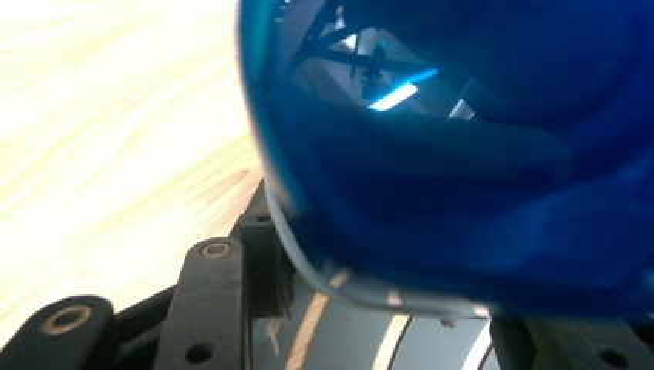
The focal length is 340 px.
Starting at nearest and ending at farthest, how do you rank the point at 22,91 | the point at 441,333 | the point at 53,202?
the point at 441,333
the point at 53,202
the point at 22,91

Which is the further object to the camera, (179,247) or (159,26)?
(159,26)

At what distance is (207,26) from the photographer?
0.225 m

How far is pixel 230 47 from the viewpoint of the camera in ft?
0.722

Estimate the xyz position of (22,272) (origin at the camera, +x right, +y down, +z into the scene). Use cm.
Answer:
(-16.2, 4.6, 17.6)

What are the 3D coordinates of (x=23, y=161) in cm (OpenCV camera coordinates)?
(-17.8, -1.4, 19.5)

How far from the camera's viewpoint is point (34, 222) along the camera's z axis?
18.4 cm

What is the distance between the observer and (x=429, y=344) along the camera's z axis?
0.543 ft

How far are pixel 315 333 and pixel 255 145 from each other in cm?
10.9

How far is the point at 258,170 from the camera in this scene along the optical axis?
0.194m

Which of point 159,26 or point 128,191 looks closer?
point 128,191

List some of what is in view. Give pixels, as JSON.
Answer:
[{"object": "blue bottle", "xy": [463, 154]}]

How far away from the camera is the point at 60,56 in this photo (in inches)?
8.55

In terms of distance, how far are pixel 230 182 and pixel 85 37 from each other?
14.7 cm

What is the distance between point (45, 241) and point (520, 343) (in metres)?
0.224

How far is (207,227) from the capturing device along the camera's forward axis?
184 millimetres

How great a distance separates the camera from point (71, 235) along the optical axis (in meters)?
0.182
